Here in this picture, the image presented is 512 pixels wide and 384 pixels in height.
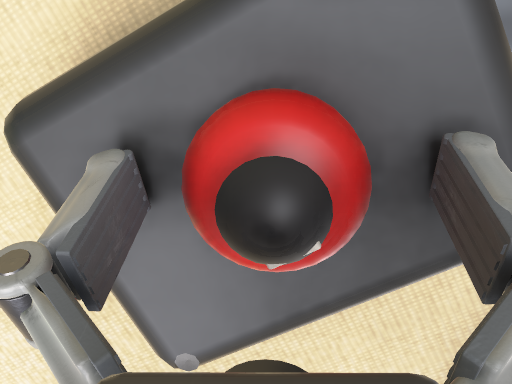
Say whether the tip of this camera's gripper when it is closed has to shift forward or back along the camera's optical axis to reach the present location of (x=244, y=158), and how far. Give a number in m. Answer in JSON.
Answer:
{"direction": "back", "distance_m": 0.019}

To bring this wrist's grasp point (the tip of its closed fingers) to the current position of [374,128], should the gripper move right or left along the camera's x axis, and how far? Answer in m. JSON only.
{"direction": "right", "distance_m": 0.029}

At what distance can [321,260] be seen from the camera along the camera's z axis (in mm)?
136

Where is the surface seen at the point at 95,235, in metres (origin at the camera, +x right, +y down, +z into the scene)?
(-0.042, 0.011, 0.109)

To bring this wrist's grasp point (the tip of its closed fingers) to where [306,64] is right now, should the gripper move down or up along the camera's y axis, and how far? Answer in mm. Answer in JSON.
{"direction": "up", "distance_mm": 32}

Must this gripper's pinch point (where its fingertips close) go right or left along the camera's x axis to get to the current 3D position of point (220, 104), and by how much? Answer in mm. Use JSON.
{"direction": "left", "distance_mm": 20}

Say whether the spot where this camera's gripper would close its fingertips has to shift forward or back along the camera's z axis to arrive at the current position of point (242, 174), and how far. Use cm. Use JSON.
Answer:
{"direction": "back", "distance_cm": 2.9}

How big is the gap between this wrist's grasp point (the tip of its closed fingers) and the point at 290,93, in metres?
0.03

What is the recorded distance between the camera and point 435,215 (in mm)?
141

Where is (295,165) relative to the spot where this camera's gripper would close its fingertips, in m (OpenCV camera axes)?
(0.001, 0.000, -0.030)

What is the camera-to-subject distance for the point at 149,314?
16.3 centimetres

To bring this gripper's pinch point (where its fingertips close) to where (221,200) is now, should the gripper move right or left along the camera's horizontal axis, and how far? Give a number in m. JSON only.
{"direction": "left", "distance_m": 0.018}

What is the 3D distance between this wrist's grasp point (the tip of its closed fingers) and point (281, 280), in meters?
0.04

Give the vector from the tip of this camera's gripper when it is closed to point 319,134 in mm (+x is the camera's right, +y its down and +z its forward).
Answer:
(9, -9, -20)

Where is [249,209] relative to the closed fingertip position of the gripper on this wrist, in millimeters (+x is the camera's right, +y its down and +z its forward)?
(-10, 11, -34)

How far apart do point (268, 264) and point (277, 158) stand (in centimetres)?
2.9

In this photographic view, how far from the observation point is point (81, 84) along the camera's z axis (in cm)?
13.6

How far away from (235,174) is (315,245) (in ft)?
0.09

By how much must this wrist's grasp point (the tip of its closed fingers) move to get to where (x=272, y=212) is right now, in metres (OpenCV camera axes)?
(-0.005, 0.012, -0.035)

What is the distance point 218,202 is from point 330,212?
3.0cm
